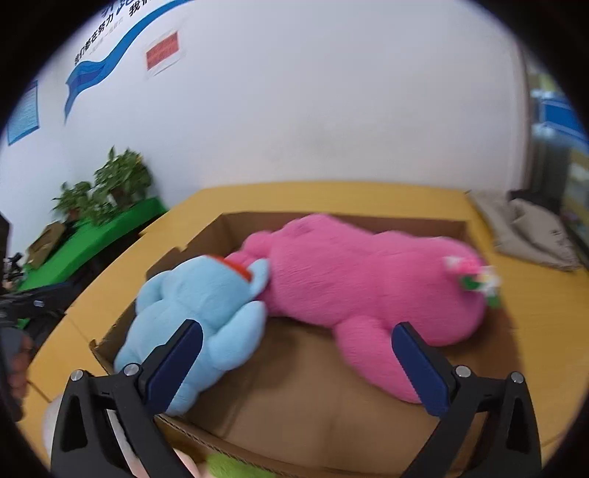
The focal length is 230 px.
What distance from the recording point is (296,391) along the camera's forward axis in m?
0.212

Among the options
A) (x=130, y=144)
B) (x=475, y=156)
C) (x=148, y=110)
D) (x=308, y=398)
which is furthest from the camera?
(x=130, y=144)

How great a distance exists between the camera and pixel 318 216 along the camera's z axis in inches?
11.12

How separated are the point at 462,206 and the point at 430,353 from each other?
656 mm

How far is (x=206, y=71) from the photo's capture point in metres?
0.623

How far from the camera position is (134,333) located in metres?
0.189

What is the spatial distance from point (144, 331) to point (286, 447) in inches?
7.19

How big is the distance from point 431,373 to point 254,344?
6.60 inches

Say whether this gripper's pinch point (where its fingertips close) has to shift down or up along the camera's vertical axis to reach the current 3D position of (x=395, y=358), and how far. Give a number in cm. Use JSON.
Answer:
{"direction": "down", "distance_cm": 6.2}

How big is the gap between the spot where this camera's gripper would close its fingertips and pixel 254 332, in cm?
9.3

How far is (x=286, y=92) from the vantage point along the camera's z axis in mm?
632

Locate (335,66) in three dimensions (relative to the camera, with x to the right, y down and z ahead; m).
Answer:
(0.125, -0.608, 0.536)

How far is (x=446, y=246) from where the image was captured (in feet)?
0.612

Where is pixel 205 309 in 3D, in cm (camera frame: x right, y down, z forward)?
(-9.1, 5.5, 21.0)

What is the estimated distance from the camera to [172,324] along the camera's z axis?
18.8cm

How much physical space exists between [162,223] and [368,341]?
0.753m

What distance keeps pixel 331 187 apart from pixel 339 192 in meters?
0.055

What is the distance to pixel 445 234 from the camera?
0.312 meters

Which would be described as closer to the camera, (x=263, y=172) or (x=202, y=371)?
(x=202, y=371)

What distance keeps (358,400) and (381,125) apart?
74.7cm

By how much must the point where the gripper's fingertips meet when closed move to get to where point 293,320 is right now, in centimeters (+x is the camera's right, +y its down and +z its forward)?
(-0.5, 5.1, 16.4)

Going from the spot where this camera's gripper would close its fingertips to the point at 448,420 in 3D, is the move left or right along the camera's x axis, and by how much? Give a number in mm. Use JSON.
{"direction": "right", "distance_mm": 44}

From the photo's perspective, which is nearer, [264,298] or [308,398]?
[308,398]

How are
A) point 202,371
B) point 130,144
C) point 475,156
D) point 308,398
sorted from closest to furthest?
point 202,371
point 308,398
point 475,156
point 130,144

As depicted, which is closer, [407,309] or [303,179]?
[407,309]

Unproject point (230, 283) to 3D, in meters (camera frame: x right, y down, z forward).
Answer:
(-0.070, 0.030, 0.232)

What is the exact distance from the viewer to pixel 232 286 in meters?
0.232
